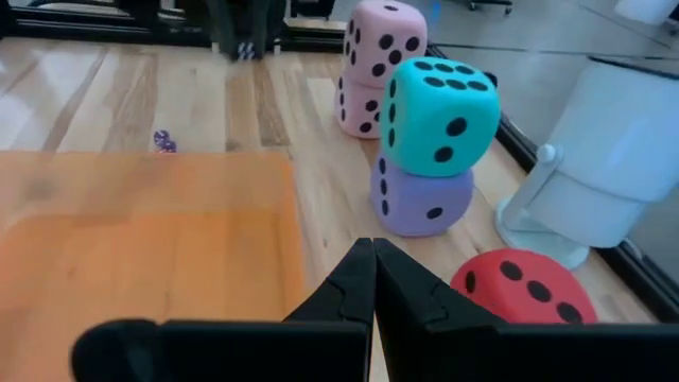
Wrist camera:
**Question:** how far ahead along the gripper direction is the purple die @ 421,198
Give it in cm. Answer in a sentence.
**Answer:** In the pointing direction, the distance still to close between the jaws and the purple die @ 421,198 is 20.5 centimetres.

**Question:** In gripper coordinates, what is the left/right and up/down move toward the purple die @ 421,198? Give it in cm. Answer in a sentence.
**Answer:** The sideways and vertical offset from the gripper's axis to the purple die @ 421,198 is 6.5 centimetres right and 6.3 centimetres down.

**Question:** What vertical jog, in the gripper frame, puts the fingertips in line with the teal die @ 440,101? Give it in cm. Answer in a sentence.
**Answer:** The TCP, moving up or down in the tool frame to center on the teal die @ 440,101, needs to go 2.9 centimetres up.

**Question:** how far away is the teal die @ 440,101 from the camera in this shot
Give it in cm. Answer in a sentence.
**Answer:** The distance from the camera to the teal die @ 440,101 is 26.0 centimetres.

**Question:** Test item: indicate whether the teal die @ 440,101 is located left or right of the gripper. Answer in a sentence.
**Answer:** In the photo, the teal die @ 440,101 is found to the right of the gripper.

